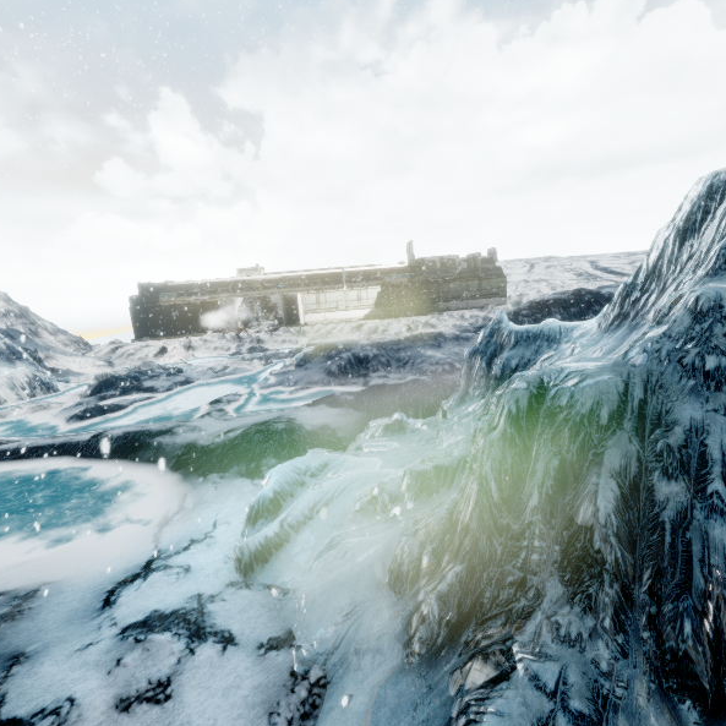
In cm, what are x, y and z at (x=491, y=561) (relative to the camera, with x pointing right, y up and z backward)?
(107, -163, -323)

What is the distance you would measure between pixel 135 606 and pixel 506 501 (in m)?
5.24

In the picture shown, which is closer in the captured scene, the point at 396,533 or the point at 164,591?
the point at 396,533

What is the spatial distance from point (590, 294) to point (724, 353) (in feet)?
78.5

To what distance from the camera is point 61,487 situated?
10285 mm

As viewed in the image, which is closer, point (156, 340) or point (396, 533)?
point (396, 533)

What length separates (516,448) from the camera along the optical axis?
3.32 meters

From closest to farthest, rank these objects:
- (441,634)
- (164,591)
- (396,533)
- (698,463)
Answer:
1. (698,463)
2. (441,634)
3. (396,533)
4. (164,591)

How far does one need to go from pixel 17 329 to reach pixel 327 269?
2330cm

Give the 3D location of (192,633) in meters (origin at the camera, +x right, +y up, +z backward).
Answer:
(-2.01, -3.21, -4.78)

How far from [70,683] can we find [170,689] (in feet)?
3.79

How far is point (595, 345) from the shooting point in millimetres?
5409

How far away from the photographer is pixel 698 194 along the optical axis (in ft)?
15.2

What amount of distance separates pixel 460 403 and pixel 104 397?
1723 centimetres

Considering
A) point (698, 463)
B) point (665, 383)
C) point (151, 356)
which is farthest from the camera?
point (151, 356)

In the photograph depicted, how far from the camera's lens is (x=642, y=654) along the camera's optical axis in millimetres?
2220

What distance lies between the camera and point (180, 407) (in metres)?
17.0

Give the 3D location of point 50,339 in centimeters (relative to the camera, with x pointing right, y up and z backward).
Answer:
(-2202, 167, -2836)

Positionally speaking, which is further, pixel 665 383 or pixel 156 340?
pixel 156 340

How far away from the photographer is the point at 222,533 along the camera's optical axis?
23.4 feet

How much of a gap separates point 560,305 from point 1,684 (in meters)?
24.9

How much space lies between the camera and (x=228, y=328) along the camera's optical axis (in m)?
33.6

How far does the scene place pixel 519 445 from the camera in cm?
331
